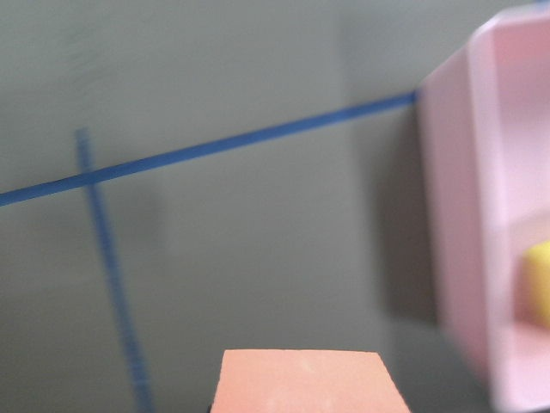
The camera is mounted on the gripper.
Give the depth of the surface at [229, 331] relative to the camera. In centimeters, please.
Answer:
35 cm
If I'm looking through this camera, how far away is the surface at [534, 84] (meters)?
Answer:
0.33 m
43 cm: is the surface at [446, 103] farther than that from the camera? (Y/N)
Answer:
N
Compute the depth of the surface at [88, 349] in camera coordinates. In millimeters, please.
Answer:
341 mm
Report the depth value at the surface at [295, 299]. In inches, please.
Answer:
14 in
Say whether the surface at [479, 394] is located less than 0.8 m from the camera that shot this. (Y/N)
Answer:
Y
